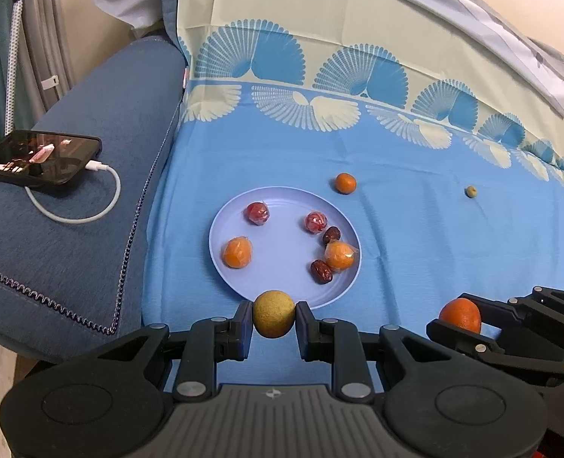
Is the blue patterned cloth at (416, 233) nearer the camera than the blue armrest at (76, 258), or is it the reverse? blue armrest
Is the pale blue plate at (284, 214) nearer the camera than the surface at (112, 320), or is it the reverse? surface at (112, 320)
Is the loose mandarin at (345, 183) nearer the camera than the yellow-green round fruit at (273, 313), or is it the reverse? yellow-green round fruit
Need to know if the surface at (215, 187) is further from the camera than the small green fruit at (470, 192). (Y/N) N
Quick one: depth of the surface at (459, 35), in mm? 541
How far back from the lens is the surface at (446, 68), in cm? 61.8
